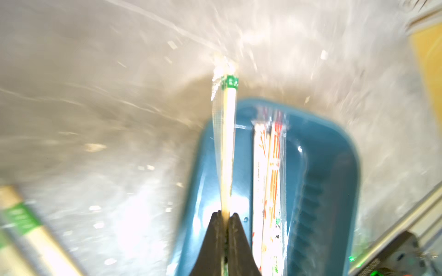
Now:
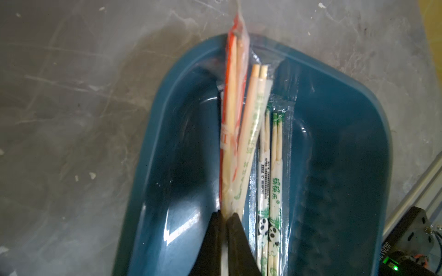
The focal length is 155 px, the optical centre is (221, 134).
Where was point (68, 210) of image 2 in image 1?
[133, 188]
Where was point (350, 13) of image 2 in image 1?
[348, 61]
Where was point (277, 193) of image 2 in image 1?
[276, 196]
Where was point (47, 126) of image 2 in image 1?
[128, 132]
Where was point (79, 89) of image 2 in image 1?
[149, 110]
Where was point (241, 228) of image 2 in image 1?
on the gripper
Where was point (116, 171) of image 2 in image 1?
[165, 166]
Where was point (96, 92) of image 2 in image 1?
[158, 113]
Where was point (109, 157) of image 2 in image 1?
[161, 156]
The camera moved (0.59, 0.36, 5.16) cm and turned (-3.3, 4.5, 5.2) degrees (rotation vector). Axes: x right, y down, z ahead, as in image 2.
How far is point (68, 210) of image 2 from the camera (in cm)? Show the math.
In image 1: (133, 188)
Lens distortion: small, but non-square pixels can throw off triangulation
Estimated depth ≈ 10.8 cm
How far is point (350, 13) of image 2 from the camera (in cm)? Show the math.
In image 1: (348, 61)
Lens distortion: small, but non-square pixels can throw off triangulation
Estimated depth ≈ 18.4 cm
